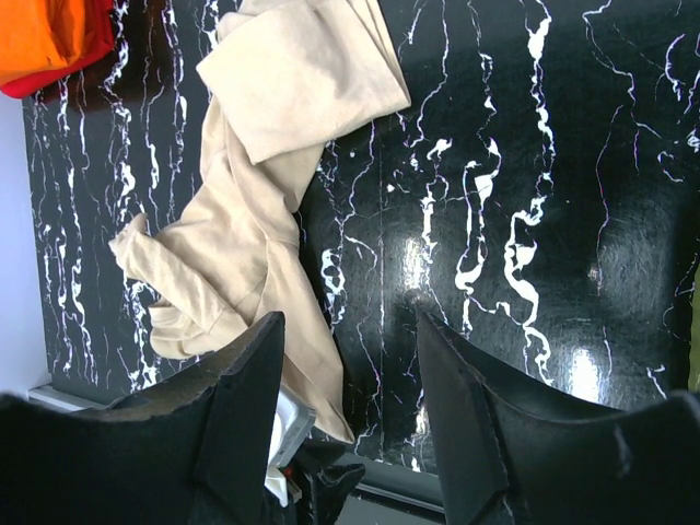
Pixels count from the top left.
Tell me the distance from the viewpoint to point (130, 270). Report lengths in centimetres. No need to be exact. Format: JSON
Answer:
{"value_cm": 43}
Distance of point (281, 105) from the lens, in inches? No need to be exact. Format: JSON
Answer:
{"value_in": 15}
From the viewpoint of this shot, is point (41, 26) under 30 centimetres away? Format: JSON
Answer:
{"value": false}
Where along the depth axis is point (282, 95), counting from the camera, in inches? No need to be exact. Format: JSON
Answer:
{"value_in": 15}
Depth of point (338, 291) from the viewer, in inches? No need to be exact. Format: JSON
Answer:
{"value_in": 16}
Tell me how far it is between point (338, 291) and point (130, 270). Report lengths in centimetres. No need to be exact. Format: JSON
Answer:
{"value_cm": 21}
